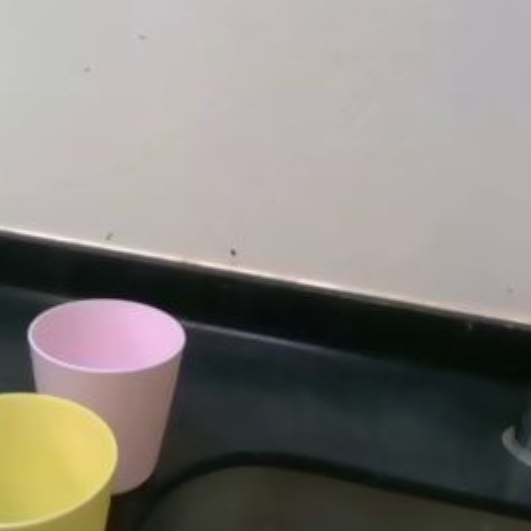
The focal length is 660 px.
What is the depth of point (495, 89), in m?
0.427
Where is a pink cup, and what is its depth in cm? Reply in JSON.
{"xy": [105, 343], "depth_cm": 35.6}
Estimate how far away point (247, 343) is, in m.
0.492
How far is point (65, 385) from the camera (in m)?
0.297
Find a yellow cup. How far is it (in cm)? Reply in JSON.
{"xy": [7, 465], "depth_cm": 27.2}
